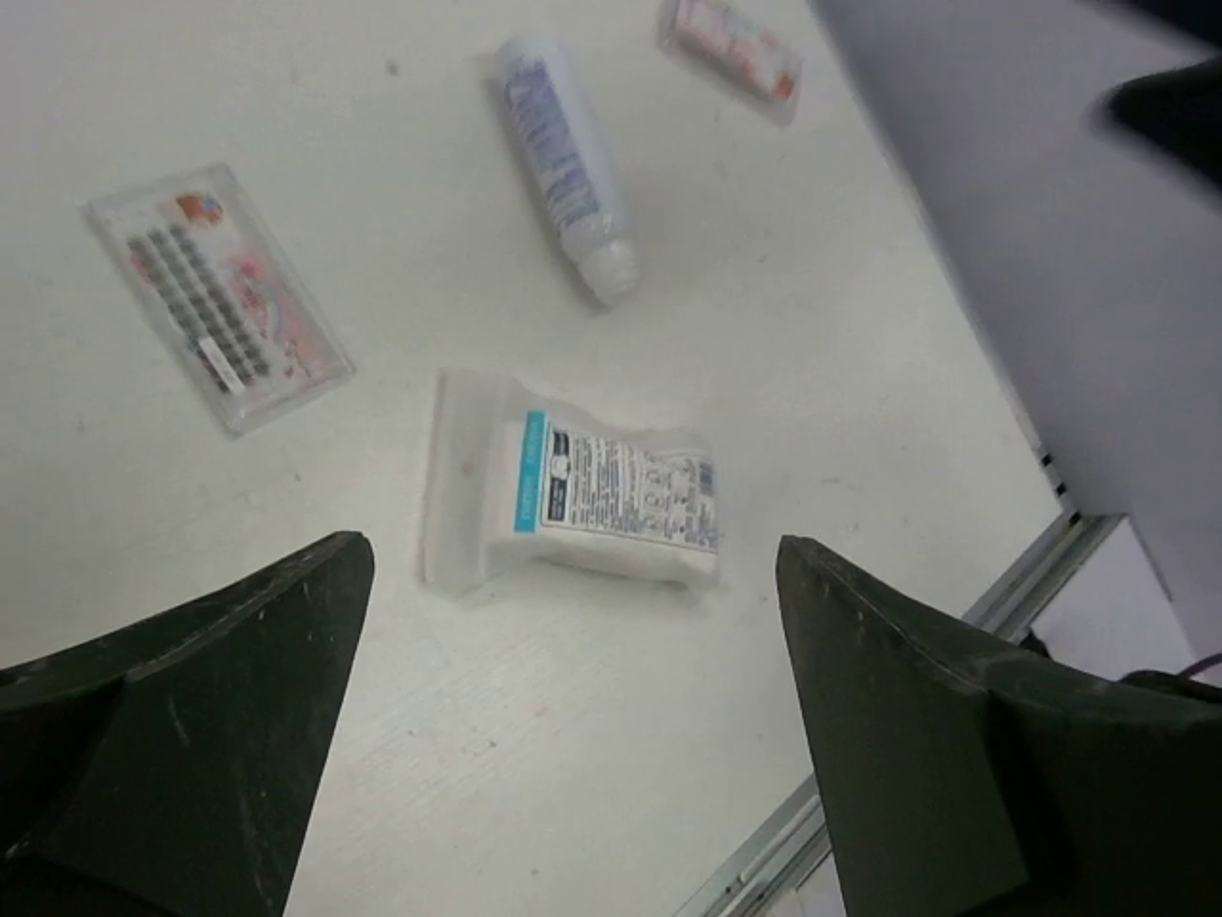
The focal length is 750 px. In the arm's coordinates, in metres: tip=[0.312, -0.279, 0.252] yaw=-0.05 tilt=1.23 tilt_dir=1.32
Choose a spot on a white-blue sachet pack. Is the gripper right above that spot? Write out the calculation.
White-blue sachet pack: pixel (583, 501)
Going straight down, the gripper lands at: (336, 627)
Offset right in the picture ≈ 0.102 m
Offset up in the picture ≈ 0.062 m
Picture right, in the arm's axes = (cos(yaw), sin(yaw)) = (cos(-0.05), sin(-0.05)) = (0.999, -0.050)
Picture up, in the arm's axes = (-sin(yaw), cos(yaw)) = (0.050, 0.999)
Move = offset right * picture right + offset up * picture up = 0.102 * (0.999, -0.050) + 0.062 * (0.050, 0.999) = (0.105, 0.057) m
New position = tip + move = (0.312, -0.279) + (0.105, 0.057) = (0.417, -0.222) m
Distance to move = sqrt(0.105^2 + 0.057^2) = 0.119 m
Lined up (within 0.02 m)? 0.119 >= 0.02, so no
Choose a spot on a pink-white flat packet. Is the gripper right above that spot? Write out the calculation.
Pink-white flat packet: pixel (220, 295)
Going straight down, the gripper lands at: (336, 627)
Offset right in the picture ≈ -0.070 m
Offset up in the picture ≈ 0.149 m
Picture right, in the arm's axes = (cos(yaw), sin(yaw)) = (cos(-0.05), sin(-0.05)) = (0.999, -0.050)
Picture up, in the arm's axes = (-sin(yaw), cos(yaw)) = (0.050, 0.999)
Move = offset right * picture right + offset up * picture up = -0.070 * (0.999, -0.050) + 0.149 * (0.050, 0.999) = (-0.062, 0.152) m
New position = tip + move = (0.312, -0.279) + (-0.062, 0.152) = (0.250, -0.127) m
Distance to move = sqrt((-0.062)^2 + 0.152^2) = 0.164 m
Lined up (within 0.02 m)? 0.164 >= 0.02, so no
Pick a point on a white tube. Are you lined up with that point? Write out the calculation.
White tube: pixel (564, 161)
Going straight down, the gripper lands at: (336, 627)
Offset right in the picture ≈ 0.085 m
Offset up in the picture ≈ 0.253 m
Picture right, in the arm's axes = (cos(yaw), sin(yaw)) = (cos(-0.05), sin(-0.05)) = (0.999, -0.050)
Picture up, in the arm's axes = (-sin(yaw), cos(yaw)) = (0.050, 0.999)
Move = offset right * picture right + offset up * picture up = 0.085 * (0.999, -0.050) + 0.253 * (0.050, 0.999) = (0.098, 0.248) m
New position = tip + move = (0.312, -0.279) + (0.098, 0.248) = (0.410, -0.031) m
Distance to move = sqrt(0.098^2 + 0.248^2) = 0.267 m
Lined up (within 0.02 m)? 0.267 >= 0.02, so no
